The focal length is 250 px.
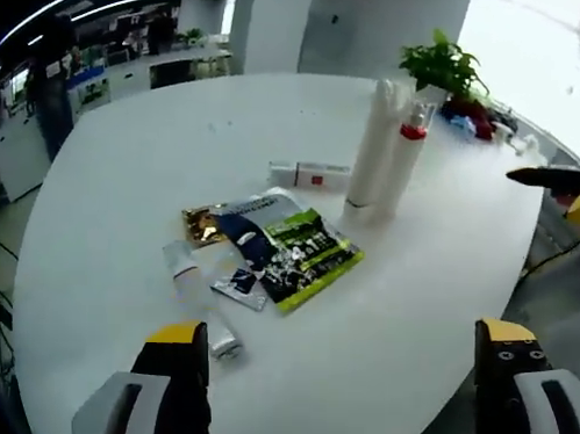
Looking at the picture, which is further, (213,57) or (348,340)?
(213,57)

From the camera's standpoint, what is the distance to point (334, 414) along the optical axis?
14.3 cm

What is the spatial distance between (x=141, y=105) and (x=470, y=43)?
8.278 ft

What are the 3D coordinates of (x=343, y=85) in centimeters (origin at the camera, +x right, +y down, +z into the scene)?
(21.9, -59.6, 98.0)

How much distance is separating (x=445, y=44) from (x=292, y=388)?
3.916 feet

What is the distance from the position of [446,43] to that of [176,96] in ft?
3.530

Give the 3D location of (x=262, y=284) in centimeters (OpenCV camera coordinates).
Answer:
(-2.8, 6.4, 22.7)

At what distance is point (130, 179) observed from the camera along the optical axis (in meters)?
0.344

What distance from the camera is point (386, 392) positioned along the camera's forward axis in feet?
0.507

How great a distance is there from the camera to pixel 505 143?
83.4 cm

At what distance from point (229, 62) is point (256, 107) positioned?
252.2 cm

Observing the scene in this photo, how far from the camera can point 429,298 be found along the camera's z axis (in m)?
0.224

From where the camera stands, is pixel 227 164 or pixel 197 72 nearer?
pixel 227 164

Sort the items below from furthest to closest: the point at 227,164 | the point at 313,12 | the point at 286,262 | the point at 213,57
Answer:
the point at 313,12 → the point at 213,57 → the point at 227,164 → the point at 286,262

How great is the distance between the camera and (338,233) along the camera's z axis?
11.32 inches

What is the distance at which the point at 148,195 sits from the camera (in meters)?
0.318

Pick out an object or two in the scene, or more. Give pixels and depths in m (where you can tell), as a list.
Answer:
- white table (113, 178)
- red collar (413, 132): 0.240 m
- small clear bottle (185, 279)
- tall white tube (370, 152): 0.234 m
- potted plant (443, 64): 0.714 m
- white box (310, 175): 0.343 m

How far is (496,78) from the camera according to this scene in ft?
4.326
